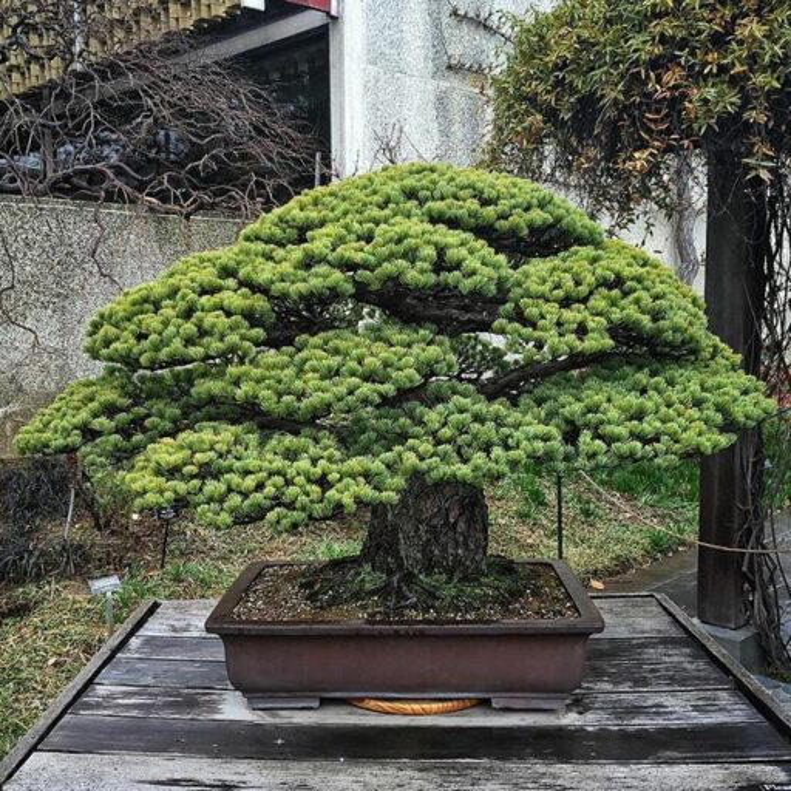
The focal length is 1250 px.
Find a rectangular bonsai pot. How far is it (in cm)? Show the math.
Pixel: (407, 654)
Opposite edges: (227, 657), (583, 654)
Size in the image = √((583 - 227)² + (657 - 654)²) = 356 px
Real size ≈ 66.6 cm
Distance = focal length · real size / size in the image = 1250 · 66.6 / 356 = 233.8 cm
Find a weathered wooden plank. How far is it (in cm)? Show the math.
Pixel: (470, 717)
Opposite edges: (71, 708), (762, 717)
Size in the image = √((762 - 71)² + (717 - 708)²) = 691 px
Real size ≈ 133.1 cm
Distance = focal length · real size / size in the image = 1250 · 133.1 / 691 = 240.8 cm
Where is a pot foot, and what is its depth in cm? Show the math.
Pixel: (530, 702)
Opposite edges: (492, 703), (567, 700)
Size in the image = √((567 - 492)² + (703 - 700)²) = 75 px
Real size ≈ 14.4 cm
Distance = focal length · real size / size in the image = 1250 · 14.4 / 75 = 240.0 cm
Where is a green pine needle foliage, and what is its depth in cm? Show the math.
Pixel: (394, 356)
Opposite edges: (23, 430), (703, 319)
Size in the image = √((703 - 23)² + (430 - 319)²) = 689 px
Real size ≈ 127.5 cm
Distance = focal length · real size / size in the image = 1250 · 127.5 / 689 = 231.3 cm
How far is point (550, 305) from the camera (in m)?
2.289
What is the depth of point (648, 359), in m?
2.459
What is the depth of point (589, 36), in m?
2.880
